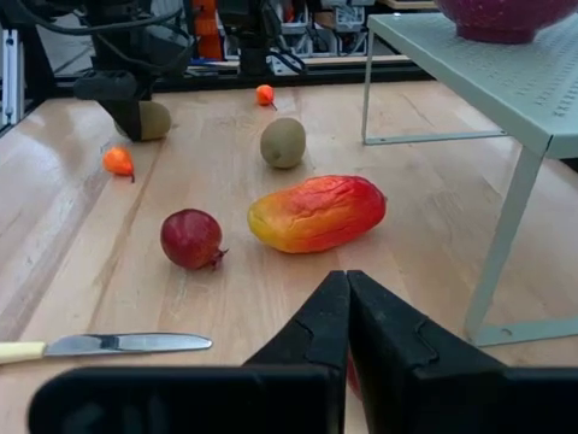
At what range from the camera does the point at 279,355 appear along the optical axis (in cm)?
6.0

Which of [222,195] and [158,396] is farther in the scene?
[222,195]

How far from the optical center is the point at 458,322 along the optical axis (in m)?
0.274

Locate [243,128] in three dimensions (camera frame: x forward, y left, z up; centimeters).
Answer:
(56.7, 6.5, 12.8)

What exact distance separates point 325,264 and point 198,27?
2.723 m

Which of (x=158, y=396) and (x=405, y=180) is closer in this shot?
(x=158, y=396)

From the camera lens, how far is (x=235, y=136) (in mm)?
544

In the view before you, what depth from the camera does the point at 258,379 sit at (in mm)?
34

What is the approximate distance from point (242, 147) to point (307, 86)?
0.880ft

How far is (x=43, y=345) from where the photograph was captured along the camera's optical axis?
266 millimetres

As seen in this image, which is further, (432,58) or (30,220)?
(30,220)

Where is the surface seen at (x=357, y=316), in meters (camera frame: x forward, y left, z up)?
(0.084, -0.015, -0.022)

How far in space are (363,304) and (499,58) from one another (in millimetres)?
269

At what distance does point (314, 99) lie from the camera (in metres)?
0.657

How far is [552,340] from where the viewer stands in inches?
10.15

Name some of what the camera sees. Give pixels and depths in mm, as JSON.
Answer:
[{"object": "fruit", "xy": [152, 121], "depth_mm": 515}]

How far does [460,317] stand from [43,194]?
43.7cm

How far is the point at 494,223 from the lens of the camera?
0.365 m
